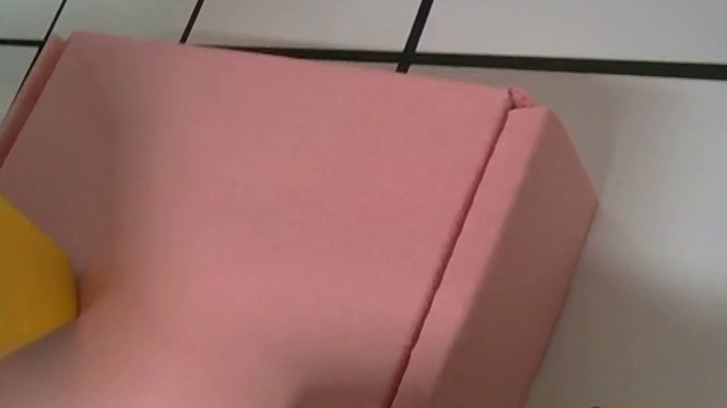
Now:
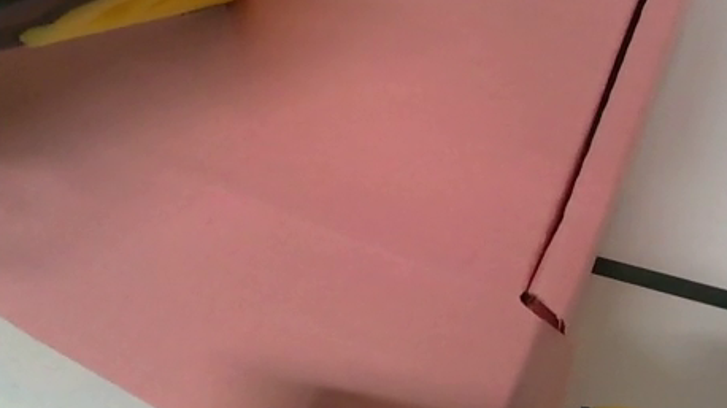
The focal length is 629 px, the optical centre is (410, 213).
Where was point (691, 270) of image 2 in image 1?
out of view
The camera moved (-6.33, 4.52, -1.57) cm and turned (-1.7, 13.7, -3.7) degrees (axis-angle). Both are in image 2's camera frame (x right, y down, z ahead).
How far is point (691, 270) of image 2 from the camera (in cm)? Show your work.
Same point in image 1: out of view, so can't triangulate
Depth ≈ 12.9 cm
